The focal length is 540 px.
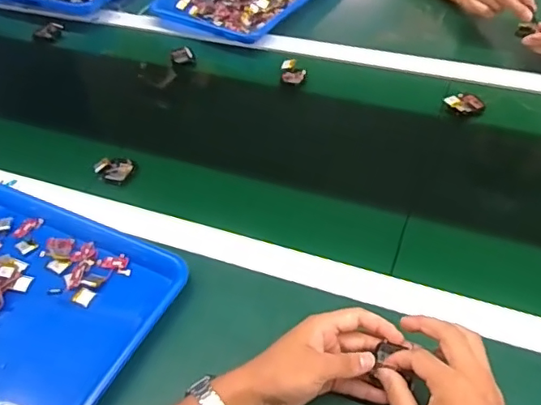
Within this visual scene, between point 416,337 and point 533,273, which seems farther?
point 533,273

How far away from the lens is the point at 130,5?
1039 millimetres

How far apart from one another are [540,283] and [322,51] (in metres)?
0.486

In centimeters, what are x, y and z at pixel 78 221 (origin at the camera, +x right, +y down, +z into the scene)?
(-23.8, 2.4, 67.0)

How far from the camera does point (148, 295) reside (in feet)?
1.870

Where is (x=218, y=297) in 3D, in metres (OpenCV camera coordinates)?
(-0.056, 0.103, 0.575)

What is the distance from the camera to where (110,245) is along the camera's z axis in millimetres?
628

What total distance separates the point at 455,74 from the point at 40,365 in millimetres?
663

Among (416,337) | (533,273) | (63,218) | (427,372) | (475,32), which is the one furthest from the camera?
(475,32)

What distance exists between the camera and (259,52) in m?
0.884

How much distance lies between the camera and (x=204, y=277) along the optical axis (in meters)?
0.574

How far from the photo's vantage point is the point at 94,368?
0.516 metres

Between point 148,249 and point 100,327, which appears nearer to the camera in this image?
point 100,327

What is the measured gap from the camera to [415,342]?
0.459 m

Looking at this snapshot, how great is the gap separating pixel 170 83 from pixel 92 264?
0.731 meters

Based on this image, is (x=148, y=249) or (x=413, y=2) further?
(x=413, y=2)

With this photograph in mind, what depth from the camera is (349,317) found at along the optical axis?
470 millimetres

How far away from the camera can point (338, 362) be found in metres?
0.447

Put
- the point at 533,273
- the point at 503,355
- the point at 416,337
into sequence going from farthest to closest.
the point at 533,273, the point at 503,355, the point at 416,337

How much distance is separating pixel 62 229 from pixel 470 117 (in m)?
0.565

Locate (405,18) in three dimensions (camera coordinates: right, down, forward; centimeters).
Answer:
(24.1, -32.9, 97.5)

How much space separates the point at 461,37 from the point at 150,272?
66.6cm

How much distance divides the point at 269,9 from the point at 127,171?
418mm
